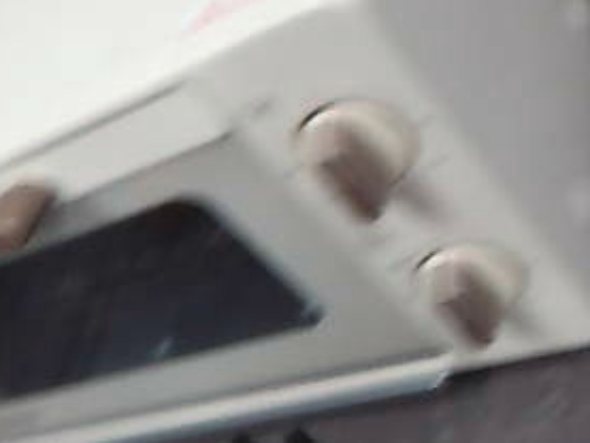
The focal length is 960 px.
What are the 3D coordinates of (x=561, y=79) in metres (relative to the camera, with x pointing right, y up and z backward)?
(0.108, 0.057, -0.394)

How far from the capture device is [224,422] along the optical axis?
1.527 feet

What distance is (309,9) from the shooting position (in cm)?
26.6

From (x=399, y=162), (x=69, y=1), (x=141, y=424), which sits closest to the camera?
(x=399, y=162)

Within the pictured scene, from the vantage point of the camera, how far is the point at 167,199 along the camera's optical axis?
1.122 ft

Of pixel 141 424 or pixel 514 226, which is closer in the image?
pixel 514 226

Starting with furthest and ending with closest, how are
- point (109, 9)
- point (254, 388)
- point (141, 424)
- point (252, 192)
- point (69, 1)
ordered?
point (141, 424)
point (254, 388)
point (69, 1)
point (109, 9)
point (252, 192)

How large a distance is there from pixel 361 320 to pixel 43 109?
14.6 centimetres

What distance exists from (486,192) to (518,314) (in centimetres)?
6.6

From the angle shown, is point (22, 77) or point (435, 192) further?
point (22, 77)

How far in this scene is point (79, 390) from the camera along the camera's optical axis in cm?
47.6

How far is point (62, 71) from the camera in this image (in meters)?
0.35

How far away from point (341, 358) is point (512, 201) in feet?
0.41

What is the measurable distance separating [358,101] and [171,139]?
6.6cm

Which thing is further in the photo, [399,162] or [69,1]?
[69,1]

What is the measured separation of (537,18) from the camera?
39.2cm

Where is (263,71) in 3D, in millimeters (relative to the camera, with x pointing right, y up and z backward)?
(-10, 45, -286)

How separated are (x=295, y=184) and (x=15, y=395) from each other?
0.25m

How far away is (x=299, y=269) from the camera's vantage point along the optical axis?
36.2 cm

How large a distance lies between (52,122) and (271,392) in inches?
6.87

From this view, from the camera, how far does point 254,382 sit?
0.43 m

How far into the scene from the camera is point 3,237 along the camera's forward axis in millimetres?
331

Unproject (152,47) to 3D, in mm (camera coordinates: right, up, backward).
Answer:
(-47, 57, -314)
